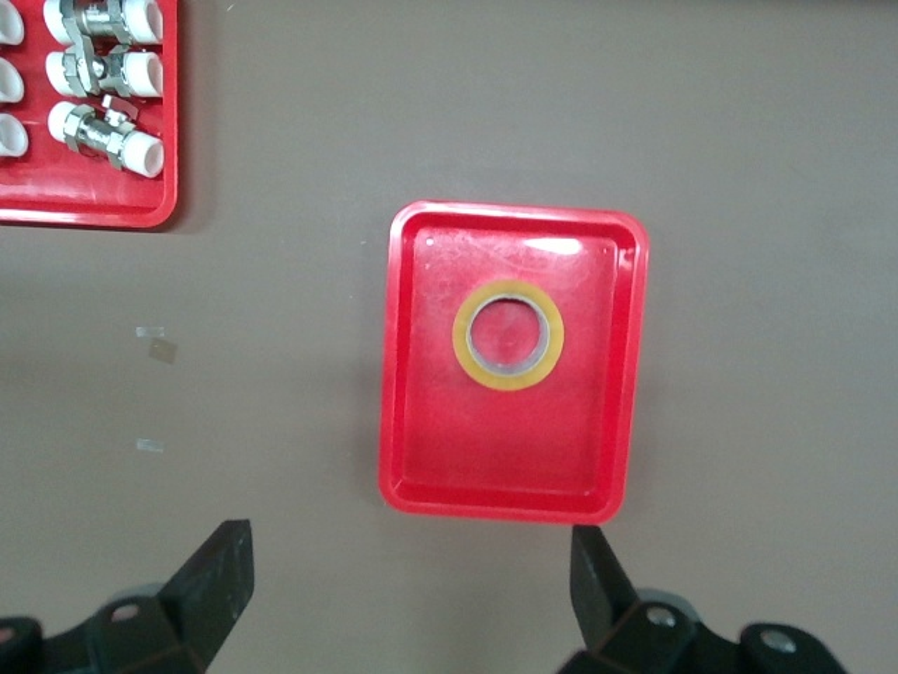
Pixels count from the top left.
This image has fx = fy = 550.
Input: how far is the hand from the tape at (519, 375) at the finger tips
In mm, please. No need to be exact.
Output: around 384 mm
